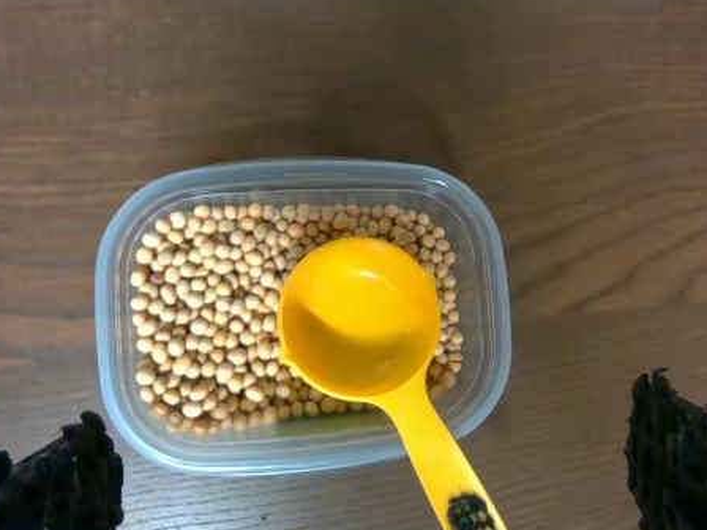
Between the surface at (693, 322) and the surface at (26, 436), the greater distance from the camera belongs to the surface at (693, 322).
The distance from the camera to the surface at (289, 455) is 0.201 meters.
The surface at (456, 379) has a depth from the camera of 0.224 meters.
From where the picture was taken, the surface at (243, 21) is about 0.278 meters away.
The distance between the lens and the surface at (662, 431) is 0.079 meters.
